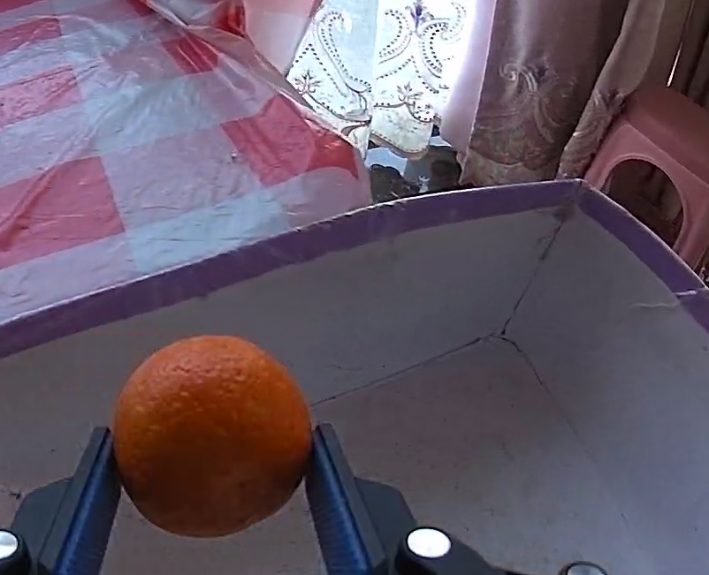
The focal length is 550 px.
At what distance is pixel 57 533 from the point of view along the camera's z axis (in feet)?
0.235

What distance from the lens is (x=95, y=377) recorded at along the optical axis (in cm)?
18.4

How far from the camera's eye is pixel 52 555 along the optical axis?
0.220 feet

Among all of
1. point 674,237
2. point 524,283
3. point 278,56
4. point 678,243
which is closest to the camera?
point 524,283

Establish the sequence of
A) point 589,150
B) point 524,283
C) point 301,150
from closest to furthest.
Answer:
point 301,150
point 524,283
point 589,150

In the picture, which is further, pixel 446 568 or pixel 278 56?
pixel 278 56

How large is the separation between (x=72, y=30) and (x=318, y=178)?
24.3cm

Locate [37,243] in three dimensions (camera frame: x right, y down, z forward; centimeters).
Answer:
(-11.8, -1.8, 18.0)

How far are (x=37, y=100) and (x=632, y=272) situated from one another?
316 millimetres

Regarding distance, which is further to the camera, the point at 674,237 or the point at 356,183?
the point at 674,237

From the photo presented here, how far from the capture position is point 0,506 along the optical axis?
19.5 centimetres

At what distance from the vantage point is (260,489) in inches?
4.04

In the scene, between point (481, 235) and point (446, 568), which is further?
point (481, 235)

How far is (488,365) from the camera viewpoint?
308 mm

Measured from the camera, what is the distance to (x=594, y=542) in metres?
0.244

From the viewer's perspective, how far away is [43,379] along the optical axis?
0.169m

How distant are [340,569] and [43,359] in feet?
0.430

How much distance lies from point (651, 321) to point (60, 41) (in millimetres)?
387

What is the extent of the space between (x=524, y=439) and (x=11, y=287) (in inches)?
10.12

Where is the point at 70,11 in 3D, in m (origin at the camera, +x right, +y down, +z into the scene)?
(-0.205, -0.220, 0.341)

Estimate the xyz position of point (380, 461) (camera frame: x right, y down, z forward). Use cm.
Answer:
(1.5, 8.5, 26.1)

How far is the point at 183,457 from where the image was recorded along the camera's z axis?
9.6 centimetres
